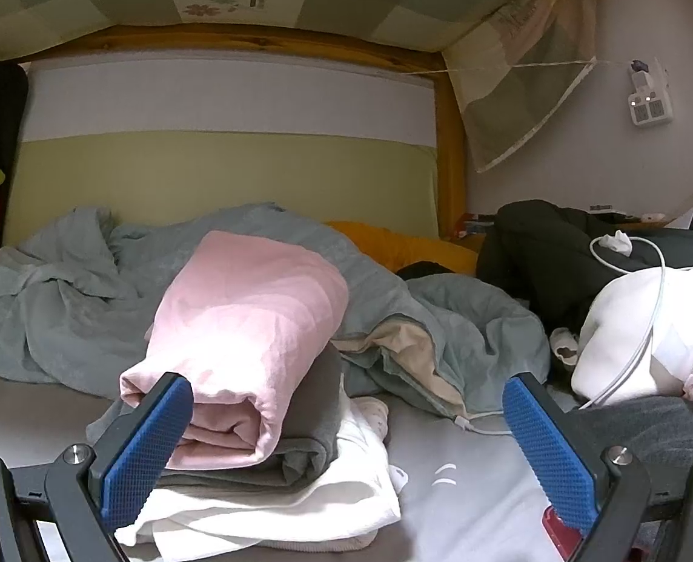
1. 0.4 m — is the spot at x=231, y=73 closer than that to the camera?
No.
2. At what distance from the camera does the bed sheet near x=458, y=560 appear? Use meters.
0.167 m.
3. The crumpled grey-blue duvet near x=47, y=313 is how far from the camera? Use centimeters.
45.0 cm.
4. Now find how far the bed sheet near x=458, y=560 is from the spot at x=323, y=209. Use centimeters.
101.9 cm.
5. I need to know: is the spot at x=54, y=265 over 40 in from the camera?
No.
